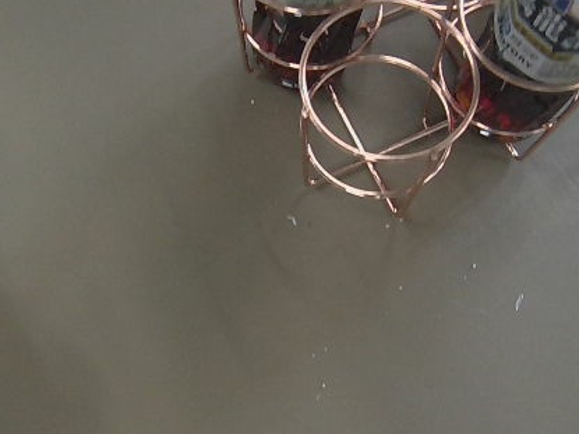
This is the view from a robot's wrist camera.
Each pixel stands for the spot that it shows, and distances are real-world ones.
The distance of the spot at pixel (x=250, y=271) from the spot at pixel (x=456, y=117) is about 16.7 centimeters.
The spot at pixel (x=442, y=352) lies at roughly 39.0 centimeters from the camera.
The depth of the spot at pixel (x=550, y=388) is 38.3 centimeters.
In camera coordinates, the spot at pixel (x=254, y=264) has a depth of 40.8 centimeters.
